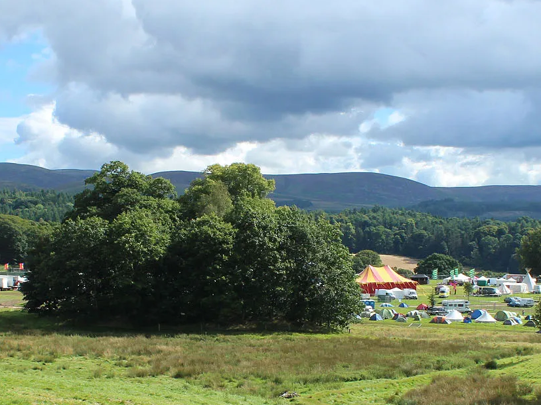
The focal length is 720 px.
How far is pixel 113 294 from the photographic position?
6162 centimetres

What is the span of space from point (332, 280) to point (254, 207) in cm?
1320

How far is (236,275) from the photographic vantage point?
202ft

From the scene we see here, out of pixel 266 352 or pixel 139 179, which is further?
pixel 139 179

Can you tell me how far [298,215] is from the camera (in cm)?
6832

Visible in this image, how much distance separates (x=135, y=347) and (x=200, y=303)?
17.1m

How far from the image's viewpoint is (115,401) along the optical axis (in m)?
20.8

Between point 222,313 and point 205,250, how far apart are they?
5732 mm

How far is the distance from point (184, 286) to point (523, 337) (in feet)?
95.1

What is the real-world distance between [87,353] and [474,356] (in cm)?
2381

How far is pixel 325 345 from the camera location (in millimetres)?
49193

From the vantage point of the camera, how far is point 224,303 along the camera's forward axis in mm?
61822

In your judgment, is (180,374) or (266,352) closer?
(180,374)

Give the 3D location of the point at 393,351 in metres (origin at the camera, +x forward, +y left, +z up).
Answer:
(46.51, -7.84, -9.72)

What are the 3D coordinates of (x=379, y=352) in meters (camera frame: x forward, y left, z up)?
(46.25, -6.92, -9.72)

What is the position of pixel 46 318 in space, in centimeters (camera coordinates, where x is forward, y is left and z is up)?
(6456, 2100, -1085)

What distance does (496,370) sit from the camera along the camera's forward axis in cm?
3955

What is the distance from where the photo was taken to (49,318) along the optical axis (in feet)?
211

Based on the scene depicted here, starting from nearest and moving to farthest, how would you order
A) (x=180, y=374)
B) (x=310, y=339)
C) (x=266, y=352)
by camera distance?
1. (x=180, y=374)
2. (x=266, y=352)
3. (x=310, y=339)

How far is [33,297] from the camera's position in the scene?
216 feet

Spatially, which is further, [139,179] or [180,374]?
[139,179]

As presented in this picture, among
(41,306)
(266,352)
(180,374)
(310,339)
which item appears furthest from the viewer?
(41,306)

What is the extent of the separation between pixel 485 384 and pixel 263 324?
31.3 metres
